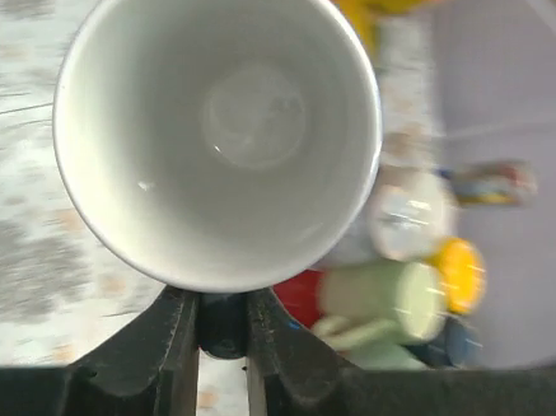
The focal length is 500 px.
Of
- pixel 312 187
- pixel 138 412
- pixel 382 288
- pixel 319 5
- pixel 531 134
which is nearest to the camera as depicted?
pixel 138 412

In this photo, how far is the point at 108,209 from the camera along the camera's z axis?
0.106m

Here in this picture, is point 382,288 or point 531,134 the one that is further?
point 531,134

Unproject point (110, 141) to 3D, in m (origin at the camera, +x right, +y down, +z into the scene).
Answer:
(-0.039, -0.015, 0.112)

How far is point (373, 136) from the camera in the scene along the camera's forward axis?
99 millimetres

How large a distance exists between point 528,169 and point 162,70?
2.214 feet

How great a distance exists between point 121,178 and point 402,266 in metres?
0.398

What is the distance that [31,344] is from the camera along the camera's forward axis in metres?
0.317

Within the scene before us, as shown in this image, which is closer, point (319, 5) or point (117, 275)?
point (319, 5)

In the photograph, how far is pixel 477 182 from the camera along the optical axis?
0.577m

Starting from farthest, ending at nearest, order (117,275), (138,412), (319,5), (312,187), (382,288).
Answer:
(382,288) > (117,275) > (312,187) > (319,5) > (138,412)

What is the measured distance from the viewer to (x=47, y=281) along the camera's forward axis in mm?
329

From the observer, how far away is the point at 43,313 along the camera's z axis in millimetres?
325

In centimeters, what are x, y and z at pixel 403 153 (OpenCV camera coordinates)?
(15.4, -6.7, 63.6)

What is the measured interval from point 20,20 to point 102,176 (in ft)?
0.939

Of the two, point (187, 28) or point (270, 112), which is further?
point (270, 112)

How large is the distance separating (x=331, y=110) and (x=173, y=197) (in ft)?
0.148

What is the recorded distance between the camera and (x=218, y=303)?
0.124 metres

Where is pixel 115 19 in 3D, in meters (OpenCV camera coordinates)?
(-0.033, -0.038, 0.100)

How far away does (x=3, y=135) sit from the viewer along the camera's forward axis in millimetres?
315

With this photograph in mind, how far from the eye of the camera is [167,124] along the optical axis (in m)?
0.134

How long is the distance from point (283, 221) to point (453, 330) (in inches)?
19.37
